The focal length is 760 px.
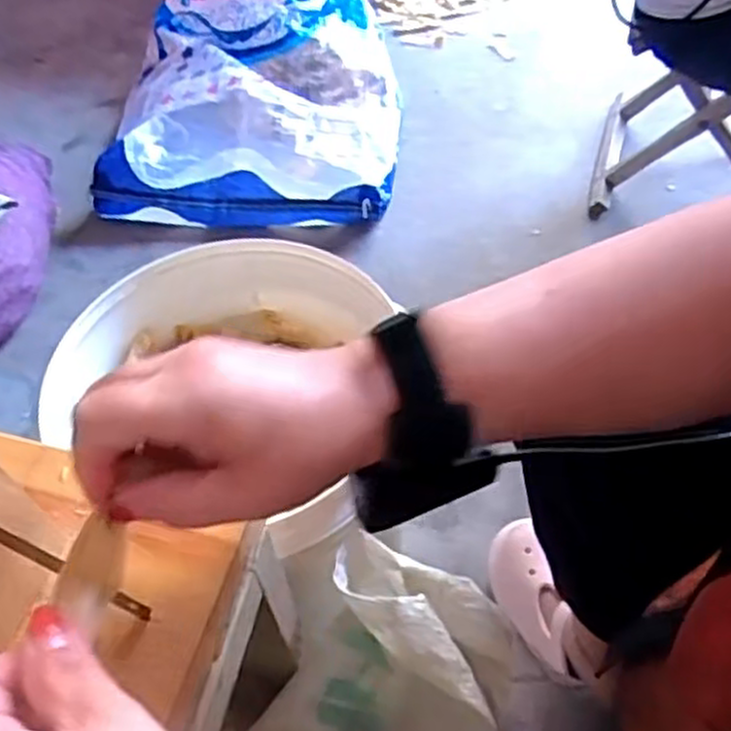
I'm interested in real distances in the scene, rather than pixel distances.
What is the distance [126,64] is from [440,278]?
2.866ft

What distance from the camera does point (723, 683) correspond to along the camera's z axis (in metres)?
0.287

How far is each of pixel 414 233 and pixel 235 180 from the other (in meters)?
0.300

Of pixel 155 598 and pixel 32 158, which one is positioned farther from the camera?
pixel 32 158

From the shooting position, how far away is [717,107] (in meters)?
1.024

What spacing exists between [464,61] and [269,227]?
1.936 feet

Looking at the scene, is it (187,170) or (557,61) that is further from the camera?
(557,61)

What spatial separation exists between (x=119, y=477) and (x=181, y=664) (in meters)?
0.099

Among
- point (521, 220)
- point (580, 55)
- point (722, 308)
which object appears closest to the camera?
point (722, 308)

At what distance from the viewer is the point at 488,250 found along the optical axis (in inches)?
45.18

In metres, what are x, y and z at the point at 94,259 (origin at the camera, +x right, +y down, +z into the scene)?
(-0.426, -0.170, 1.201)

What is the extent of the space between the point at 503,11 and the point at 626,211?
0.695 m

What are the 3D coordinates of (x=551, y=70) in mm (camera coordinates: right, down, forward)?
(371, -590, 1485)

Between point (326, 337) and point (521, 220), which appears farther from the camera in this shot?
point (521, 220)

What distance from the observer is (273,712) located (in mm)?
571

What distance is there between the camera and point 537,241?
1.157 m

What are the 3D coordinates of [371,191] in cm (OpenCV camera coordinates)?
(1.0, -27.3, 117.9)

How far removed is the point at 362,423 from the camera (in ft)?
1.022

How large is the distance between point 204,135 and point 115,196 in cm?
17.1

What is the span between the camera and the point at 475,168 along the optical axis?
1277mm

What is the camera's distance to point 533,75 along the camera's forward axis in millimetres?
1456

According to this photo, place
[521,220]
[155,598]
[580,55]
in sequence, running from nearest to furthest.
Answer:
[155,598] < [521,220] < [580,55]

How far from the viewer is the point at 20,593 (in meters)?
0.350
